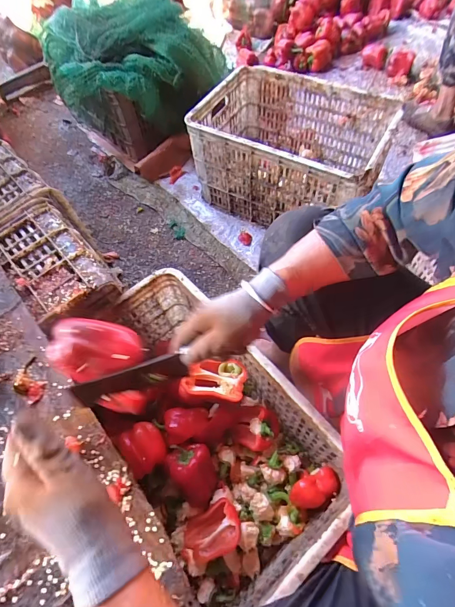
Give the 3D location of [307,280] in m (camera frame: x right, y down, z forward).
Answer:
(0.096, -0.028, 0.398)

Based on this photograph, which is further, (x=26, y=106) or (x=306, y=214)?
(x=26, y=106)

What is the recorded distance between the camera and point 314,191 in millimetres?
855

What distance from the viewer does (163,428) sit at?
2.276 ft

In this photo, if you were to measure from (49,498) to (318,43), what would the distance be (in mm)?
1817

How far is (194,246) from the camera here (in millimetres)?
1064

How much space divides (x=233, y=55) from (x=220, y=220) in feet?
3.68

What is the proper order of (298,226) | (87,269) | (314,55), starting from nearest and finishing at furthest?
(298,226)
(87,269)
(314,55)

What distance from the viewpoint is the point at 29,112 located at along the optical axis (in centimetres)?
152.6

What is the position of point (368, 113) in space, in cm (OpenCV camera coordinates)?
(40.3, -54.2, 94.1)

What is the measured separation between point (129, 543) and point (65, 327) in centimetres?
25.0

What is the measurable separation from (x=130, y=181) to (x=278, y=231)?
3.180 ft

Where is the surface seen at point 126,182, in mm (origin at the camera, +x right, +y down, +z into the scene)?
(-381, -457, 1249)

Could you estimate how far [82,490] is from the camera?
0.837 feet

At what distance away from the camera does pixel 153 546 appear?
0.38 m

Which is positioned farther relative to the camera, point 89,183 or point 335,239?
point 89,183

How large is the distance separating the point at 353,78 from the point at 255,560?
174.4 cm

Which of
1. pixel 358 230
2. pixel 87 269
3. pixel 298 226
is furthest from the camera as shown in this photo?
pixel 87 269

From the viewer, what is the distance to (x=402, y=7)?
153.6 centimetres

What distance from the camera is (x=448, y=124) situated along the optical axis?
45.46 inches

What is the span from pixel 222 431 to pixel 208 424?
0.04 meters

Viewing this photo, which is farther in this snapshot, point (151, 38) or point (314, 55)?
point (314, 55)

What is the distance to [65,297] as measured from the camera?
1.946ft
